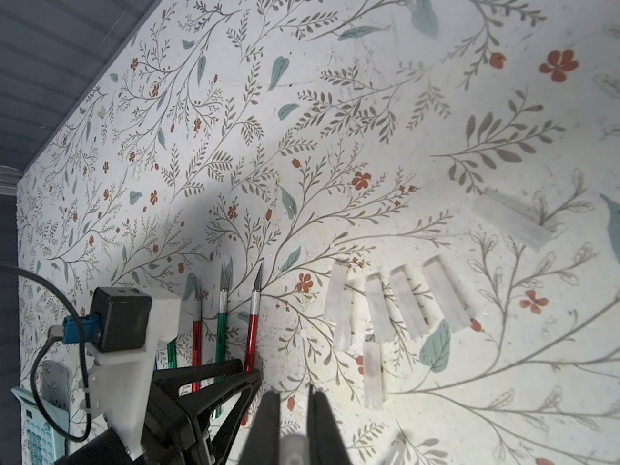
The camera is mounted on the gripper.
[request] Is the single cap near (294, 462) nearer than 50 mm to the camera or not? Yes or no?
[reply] No
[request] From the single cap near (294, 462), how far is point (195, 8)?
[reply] Approx. 439 mm
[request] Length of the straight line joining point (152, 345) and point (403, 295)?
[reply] Approx. 165 mm
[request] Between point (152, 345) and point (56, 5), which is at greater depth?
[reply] Point (56, 5)
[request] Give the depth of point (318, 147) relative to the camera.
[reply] Approx. 268 mm
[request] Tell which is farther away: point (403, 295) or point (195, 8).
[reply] Point (195, 8)
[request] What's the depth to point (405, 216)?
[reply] Approx. 225 mm
